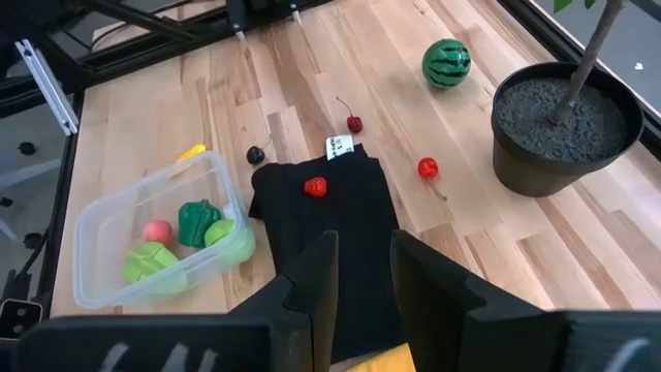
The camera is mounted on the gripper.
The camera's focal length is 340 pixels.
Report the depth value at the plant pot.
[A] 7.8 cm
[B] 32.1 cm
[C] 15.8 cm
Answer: [B] 32.1 cm
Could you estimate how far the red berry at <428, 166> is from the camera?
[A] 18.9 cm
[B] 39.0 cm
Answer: [B] 39.0 cm
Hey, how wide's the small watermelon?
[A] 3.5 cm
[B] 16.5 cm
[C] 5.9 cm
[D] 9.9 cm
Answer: [C] 5.9 cm
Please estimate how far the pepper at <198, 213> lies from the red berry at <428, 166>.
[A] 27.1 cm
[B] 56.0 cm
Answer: [A] 27.1 cm
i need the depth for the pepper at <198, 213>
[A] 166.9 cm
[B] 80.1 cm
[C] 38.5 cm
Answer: [C] 38.5 cm
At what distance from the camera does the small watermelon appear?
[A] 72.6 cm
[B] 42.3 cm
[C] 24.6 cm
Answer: [B] 42.3 cm
